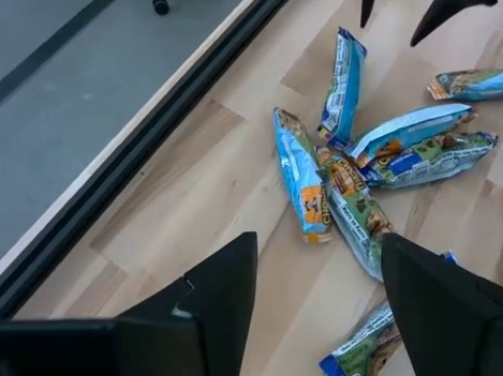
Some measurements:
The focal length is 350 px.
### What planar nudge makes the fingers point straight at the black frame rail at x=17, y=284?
21.9 centimeters left and 10.5 centimeters down

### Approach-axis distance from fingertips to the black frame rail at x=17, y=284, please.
12.5 centimeters

